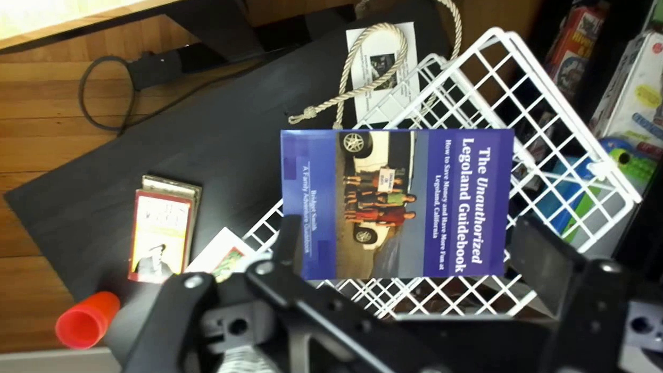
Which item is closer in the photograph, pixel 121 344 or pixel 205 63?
pixel 121 344

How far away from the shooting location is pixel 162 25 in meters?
1.123

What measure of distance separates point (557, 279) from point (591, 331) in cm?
4.9

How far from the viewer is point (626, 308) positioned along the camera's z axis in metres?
0.090

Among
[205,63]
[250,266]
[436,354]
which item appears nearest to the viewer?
[436,354]

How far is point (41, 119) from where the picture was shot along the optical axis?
1144 mm

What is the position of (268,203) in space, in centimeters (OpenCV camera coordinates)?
(-12.6, 3.4, 78.4)

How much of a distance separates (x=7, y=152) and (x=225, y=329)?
4.589 feet

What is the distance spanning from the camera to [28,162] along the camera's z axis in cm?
116.2

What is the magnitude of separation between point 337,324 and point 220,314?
0.133ft

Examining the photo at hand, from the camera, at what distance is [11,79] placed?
1.117m

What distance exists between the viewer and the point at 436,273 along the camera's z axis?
16.4 centimetres

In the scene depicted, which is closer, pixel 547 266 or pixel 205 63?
pixel 547 266

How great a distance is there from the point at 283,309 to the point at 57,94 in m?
1.334

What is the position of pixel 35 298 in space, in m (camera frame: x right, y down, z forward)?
(-0.939, 0.357, 1.237)

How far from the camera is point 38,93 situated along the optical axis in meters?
1.130

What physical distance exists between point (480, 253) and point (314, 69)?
2.094 ft

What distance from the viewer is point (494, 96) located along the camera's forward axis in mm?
1209

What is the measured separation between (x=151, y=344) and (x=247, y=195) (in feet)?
2.312

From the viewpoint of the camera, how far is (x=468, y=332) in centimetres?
9.1

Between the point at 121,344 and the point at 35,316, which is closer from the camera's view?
the point at 121,344

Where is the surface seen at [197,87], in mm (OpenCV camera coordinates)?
(-396, -293, 1157)

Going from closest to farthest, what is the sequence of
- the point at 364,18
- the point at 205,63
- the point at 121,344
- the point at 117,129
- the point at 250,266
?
the point at 250,266, the point at 364,18, the point at 121,344, the point at 205,63, the point at 117,129
